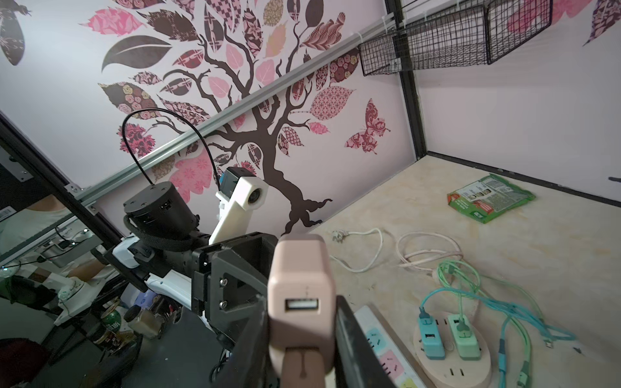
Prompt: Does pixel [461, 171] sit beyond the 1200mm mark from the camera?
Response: nope

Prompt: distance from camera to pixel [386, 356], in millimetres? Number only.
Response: 363

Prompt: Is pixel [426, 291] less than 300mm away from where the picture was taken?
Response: nope

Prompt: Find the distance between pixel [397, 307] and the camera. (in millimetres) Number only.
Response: 445

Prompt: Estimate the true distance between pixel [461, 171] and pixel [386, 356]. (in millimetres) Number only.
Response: 555

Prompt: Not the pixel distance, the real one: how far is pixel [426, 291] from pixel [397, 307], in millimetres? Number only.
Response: 68

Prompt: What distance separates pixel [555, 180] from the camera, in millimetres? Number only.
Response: 522

